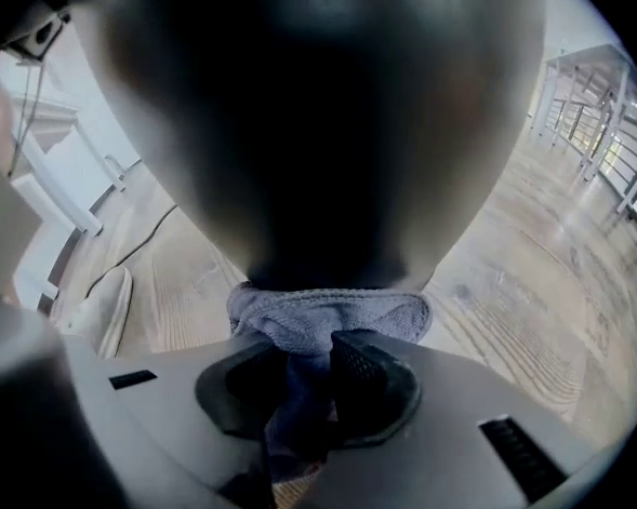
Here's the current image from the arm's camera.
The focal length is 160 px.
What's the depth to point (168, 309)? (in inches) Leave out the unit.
5.7
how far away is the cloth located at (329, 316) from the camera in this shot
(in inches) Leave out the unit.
3.5
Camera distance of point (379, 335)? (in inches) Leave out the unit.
3.3
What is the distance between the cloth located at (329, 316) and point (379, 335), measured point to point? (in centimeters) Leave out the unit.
3.0
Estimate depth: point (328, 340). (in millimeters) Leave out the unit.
88
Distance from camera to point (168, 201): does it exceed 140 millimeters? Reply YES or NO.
YES
